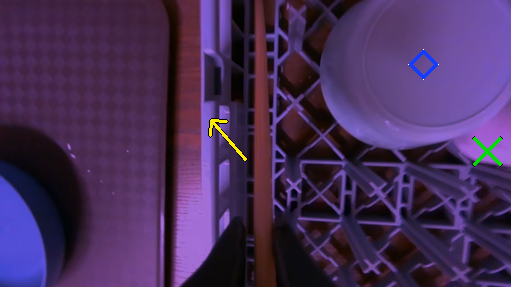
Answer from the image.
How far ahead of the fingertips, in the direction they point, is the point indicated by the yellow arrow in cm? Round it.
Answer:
8 centimetres
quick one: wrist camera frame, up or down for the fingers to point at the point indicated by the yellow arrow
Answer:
Up
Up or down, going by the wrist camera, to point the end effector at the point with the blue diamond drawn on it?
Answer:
Up
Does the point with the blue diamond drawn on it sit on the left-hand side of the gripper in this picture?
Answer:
Nope
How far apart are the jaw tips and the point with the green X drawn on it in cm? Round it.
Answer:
19 centimetres
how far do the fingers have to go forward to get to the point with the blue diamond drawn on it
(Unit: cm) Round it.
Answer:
8 centimetres
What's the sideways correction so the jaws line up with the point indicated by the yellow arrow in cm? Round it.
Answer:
Left by 3 centimetres
